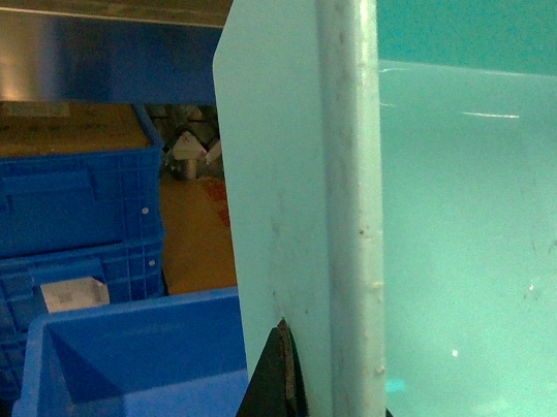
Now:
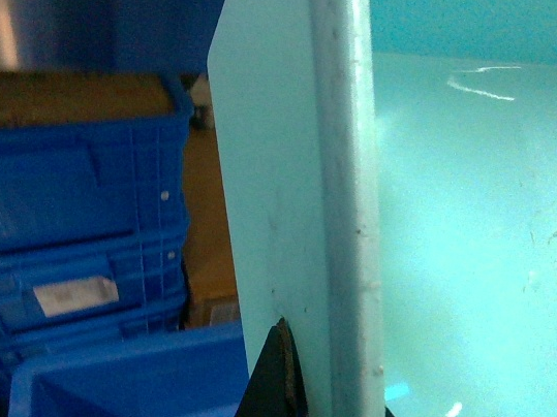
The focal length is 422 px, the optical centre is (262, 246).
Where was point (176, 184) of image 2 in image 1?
[153, 200]
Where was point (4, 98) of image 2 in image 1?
[30, 140]
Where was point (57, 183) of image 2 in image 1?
[65, 197]
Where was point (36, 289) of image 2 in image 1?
[43, 288]
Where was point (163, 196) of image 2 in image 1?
[144, 211]
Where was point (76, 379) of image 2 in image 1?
[75, 331]
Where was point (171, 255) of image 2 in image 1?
[151, 263]
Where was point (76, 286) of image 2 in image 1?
[76, 286]
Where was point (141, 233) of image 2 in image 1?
[128, 241]
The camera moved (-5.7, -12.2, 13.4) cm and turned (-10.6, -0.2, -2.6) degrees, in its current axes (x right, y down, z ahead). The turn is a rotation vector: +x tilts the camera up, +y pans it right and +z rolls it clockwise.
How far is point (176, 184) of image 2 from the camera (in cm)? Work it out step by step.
Same point in image 1: (153, 200)
Lens distortion: small
Corrected for the turn = (153, 200) rotated by (10.6, 0.2, 2.6) degrees = (154, 113)
Shift in y = 113 - 184 = -71 px
Pixels from centre = 113 - 246 = -133 px
Depth = (focal length * move down - pixels from centre * move ahead) / shift = (422 * (-12.2) - (-133) * 13.4) / (-71) = (-5148.4 - (-1782.2)) / (-71) = -3366.2 / (-71) = 47.4 cm
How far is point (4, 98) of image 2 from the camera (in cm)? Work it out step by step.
Same point in image 1: (30, 140)
Lens distortion: small
Corrected for the turn = (30, 140) rotated by (10.6, 0.2, 2.6) degrees = (23, 41)
Shift in y = 41 - 98 = -57 px
Pixels from centre = 41 - 246 = -205 px
Depth = (focal length * move down - pixels from centre * move ahead) / shift = (422 * (-12.2) - (-205) * 13.4) / (-57) = (-5148.4 - (-2747)) / (-57) = -2401.4 / (-57) = 42.1 cm
